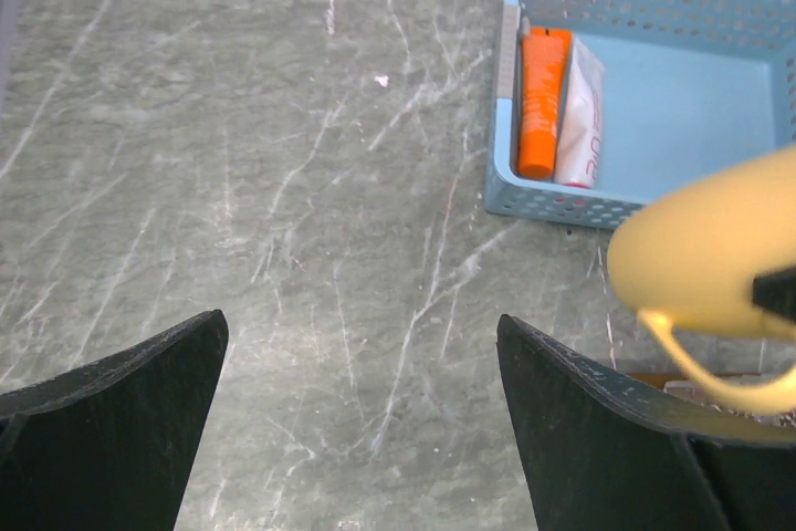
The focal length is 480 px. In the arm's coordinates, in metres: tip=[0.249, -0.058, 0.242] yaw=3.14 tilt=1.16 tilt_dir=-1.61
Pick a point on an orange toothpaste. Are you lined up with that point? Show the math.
Orange toothpaste: pixel (544, 44)
Going straight down, the gripper lands at: (344, 370)
Offset right in the image ~ 0.170 m
Offset up in the image ~ 0.286 m
Image right, in the arm's axes = (cos(yaw), sin(yaw)) = (cos(3.14), sin(3.14)) = (-1.000, 0.002)
Image up, in the arm's axes = (-sin(yaw), cos(yaw)) = (-0.002, -1.000)
Move = offset right * image right + offset up * image up = 0.170 * (-1.000, 0.002) + 0.286 * (-0.002, -1.000) = (-0.171, -0.286) m
Target = tip + move = (0.249, -0.058) + (-0.171, -0.286) = (0.078, -0.344) m
Distance to move = sqrt((-0.171)**2 + (-0.286)**2) = 0.333 m
Lined up (within 0.02 m)? 0.333 >= 0.02, so no
